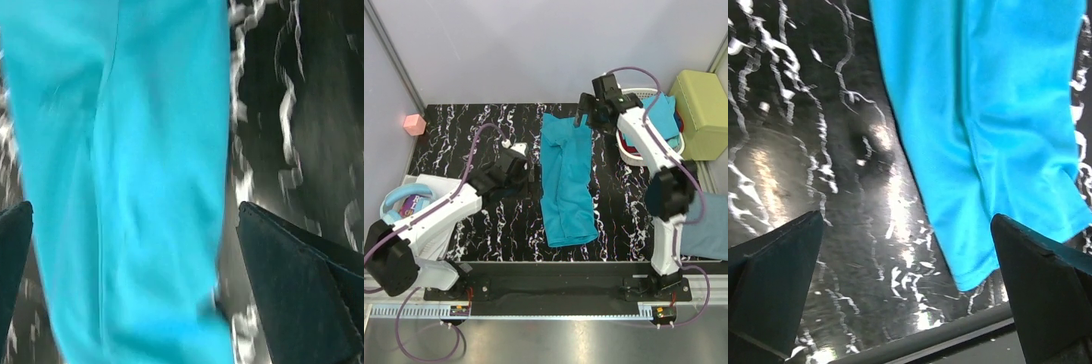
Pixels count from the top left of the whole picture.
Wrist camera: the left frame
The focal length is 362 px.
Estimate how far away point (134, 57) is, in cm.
28.2
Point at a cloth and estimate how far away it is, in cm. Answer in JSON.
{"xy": [124, 123], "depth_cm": 29.5}
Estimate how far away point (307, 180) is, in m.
0.29
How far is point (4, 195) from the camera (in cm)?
37.9
